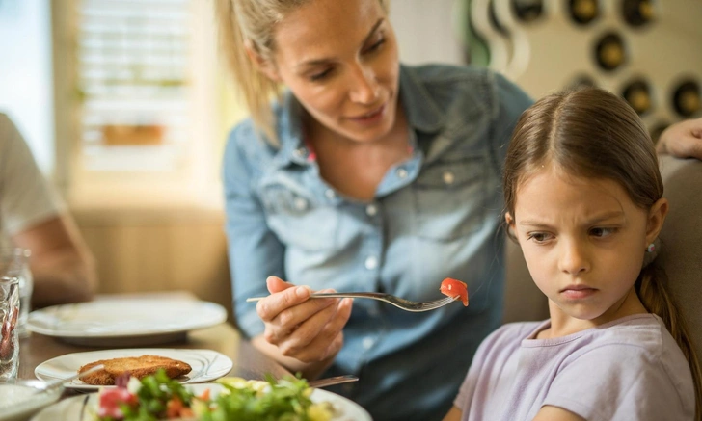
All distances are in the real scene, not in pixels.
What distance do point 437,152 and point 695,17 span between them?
8.33ft

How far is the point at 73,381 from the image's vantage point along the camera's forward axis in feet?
2.69

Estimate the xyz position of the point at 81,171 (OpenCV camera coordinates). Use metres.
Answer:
(-1.16, -0.17, 3.01)

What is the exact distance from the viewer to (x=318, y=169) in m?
1.42

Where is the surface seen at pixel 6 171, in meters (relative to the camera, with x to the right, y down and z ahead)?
(-0.85, -0.10, 1.72)

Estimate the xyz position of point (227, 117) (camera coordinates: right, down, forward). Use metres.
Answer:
(-0.55, -0.42, 3.11)

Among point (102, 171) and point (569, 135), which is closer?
point (569, 135)

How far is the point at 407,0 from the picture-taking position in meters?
3.00

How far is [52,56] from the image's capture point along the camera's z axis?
2900 millimetres

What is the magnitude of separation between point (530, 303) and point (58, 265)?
1.16 m

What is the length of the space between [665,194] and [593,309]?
0.25m

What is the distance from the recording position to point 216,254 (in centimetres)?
296

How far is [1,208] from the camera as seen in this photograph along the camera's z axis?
1.76 meters

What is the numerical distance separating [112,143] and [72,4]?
60 centimetres

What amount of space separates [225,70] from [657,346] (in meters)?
1.05

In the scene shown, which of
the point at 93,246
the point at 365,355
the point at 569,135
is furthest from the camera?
the point at 93,246

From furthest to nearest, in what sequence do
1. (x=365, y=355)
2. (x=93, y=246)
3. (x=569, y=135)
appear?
(x=93, y=246)
(x=365, y=355)
(x=569, y=135)

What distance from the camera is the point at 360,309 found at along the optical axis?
4.42 feet

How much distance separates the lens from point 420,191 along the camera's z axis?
54.0 inches

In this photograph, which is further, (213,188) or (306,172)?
(213,188)

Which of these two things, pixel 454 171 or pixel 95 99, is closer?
pixel 454 171

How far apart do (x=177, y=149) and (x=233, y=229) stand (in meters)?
1.71

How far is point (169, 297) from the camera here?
1.70m
